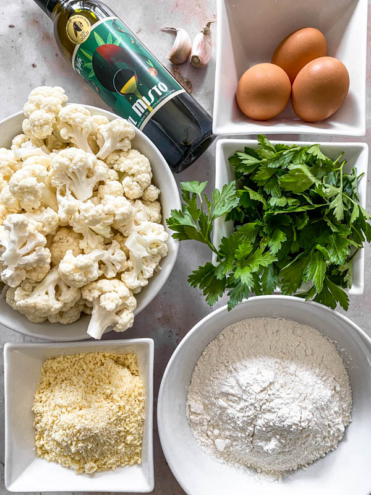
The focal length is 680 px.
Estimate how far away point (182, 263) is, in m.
0.585
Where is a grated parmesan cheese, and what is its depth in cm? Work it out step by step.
Location: (90, 411)
Edge pixels: (84, 471), (95, 352)
Apparent size = √((95 - 84)² + (471 - 352)²) = 120 px
Actual size ≈ 9.3 cm
Distance = focal length · actual size / apparent size = 680 · 9.3 / 120 = 52.7 cm
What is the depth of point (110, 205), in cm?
48.6
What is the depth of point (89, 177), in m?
0.499
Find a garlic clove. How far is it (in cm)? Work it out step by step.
Location: (202, 47)
Edge pixels: (196, 66), (209, 21)
Apparent size = √((209 - 196)² + (66 - 21)²) = 47 px
Actual size ≈ 4.0 cm
Distance = focal length · actual size / apparent size = 680 · 4.0 / 47 = 57.9 cm
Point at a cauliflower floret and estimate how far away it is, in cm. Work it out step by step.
Location: (144, 254)
Edge pixels: (132, 289), (155, 223)
Apparent size = √((155 - 132)² + (289 - 223)²) = 70 px
Actual size ≈ 5.2 cm
Distance = focal length · actual size / apparent size = 680 · 5.2 / 70 = 50.5 cm
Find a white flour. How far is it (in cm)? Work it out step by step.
Location: (269, 395)
Edge pixels: (188, 400), (350, 390)
Apparent size = √((350 - 188)² + (400 - 390)²) = 162 px
Actual size ≈ 12.7 cm
Distance = focal length · actual size / apparent size = 680 · 12.7 / 162 = 53.3 cm
